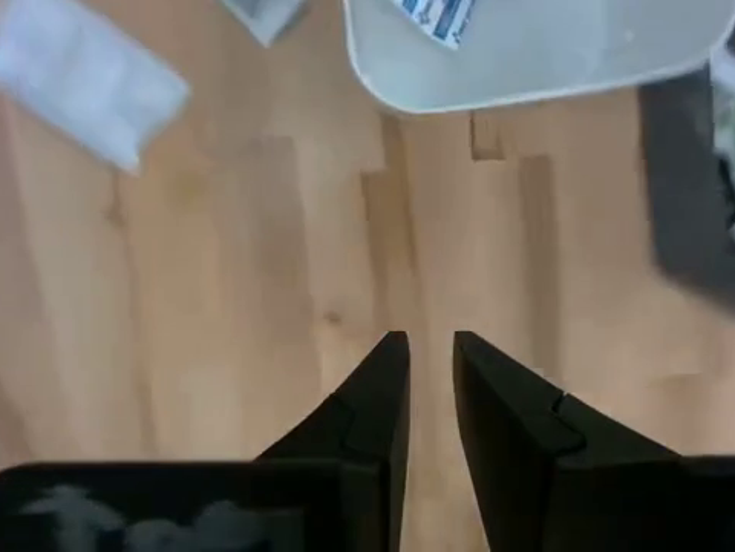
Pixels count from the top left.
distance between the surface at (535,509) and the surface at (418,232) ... 7.9 in
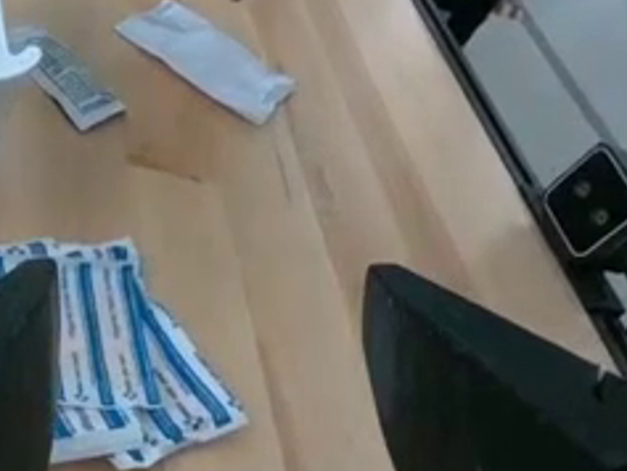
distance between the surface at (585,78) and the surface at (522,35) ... 9.3 in
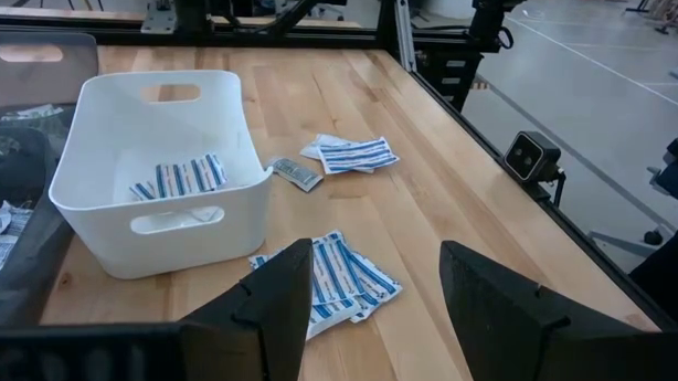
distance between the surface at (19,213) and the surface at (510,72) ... 138.1 in
